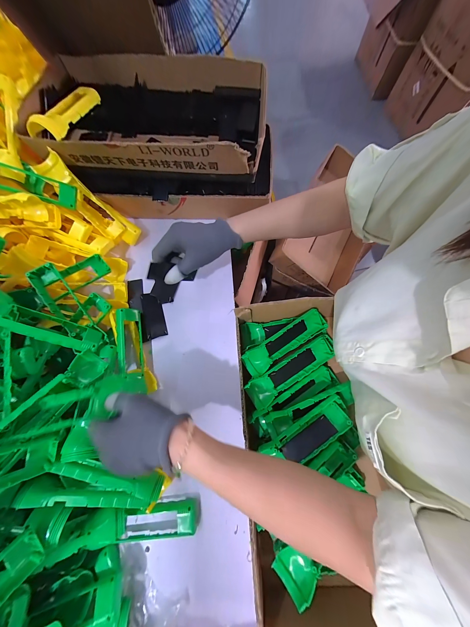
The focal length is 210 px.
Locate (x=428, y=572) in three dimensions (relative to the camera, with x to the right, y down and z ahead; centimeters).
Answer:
(13.1, 17.5, 14.1)

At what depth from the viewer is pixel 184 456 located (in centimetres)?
22.0

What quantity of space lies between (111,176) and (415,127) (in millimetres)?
1617

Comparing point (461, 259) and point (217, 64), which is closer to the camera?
point (461, 259)

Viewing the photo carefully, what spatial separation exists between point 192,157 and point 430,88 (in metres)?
1.526

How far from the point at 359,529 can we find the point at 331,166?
83.0 cm

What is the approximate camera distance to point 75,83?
0.422 meters

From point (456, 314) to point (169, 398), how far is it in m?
0.384

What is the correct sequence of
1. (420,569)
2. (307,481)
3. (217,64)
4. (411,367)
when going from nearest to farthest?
(420,569), (411,367), (307,481), (217,64)

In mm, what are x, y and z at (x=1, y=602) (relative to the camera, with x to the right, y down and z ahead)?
(-240, 297, 214)

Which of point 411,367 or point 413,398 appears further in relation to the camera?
point 411,367

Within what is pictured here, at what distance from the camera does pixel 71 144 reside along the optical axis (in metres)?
0.341

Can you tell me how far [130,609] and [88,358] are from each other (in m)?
0.348

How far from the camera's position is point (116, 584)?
0.278 metres

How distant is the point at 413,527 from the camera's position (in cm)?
16.1

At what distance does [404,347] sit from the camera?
21.3 cm

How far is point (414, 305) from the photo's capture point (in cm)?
20.9

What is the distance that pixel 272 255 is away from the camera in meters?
0.561

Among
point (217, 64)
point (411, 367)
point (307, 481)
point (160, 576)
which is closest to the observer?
point (411, 367)

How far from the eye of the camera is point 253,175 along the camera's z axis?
15.02 inches

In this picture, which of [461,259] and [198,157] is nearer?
[461,259]

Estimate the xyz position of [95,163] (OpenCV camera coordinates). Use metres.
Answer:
(-0.251, -0.269, 0.375)

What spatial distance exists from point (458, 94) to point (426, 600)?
1.689 m
